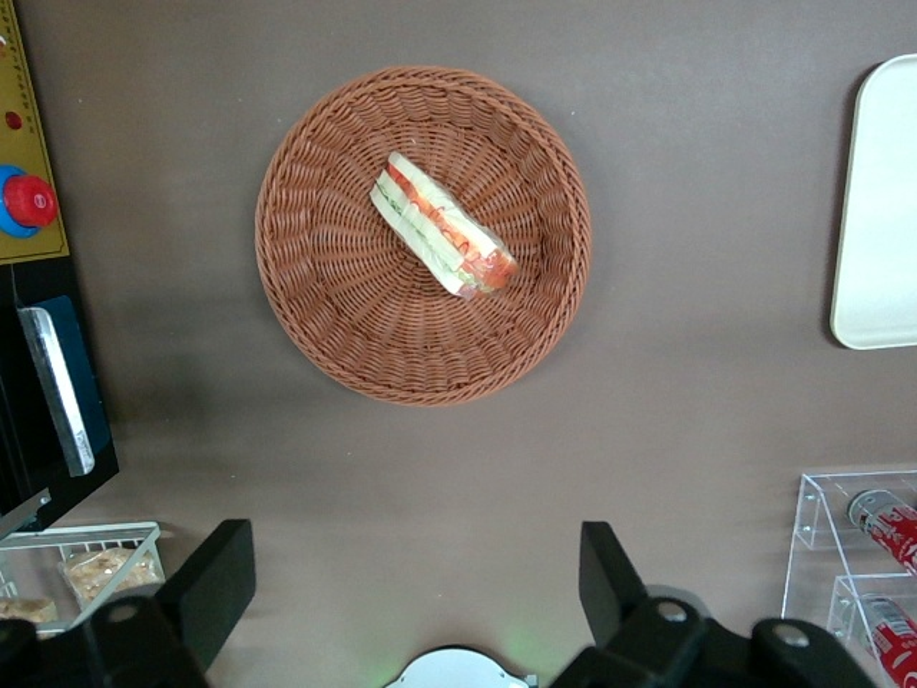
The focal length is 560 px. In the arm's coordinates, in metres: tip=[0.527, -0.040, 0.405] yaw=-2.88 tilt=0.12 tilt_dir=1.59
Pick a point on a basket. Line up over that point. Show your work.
Basket: pixel (310, 310)
Spot straight below the gripper: (458, 295)
Error right in the image ≈ -0.141 m
Error up in the image ≈ -0.011 m
Image right, in the arm's axes = (cos(yaw), sin(yaw)) = (cos(-2.88), sin(-2.88)) = (-0.966, -0.259)
Image up, in the arm's axes = (-sin(yaw), cos(yaw)) = (0.259, -0.966)
Move = error right × image right + error up × image up = -0.141 × (-0.966, -0.259) + (-0.011) × (0.259, -0.966) = (0.133, 0.047) m
New position = tip + move = (0.527, -0.040) + (0.133, 0.047) = (0.660, 0.007) m
Distance to move = √(0.133² + 0.047²) = 0.141 m
Already lined up (within 0.02 m)? 0.141 ≥ 0.02, so no
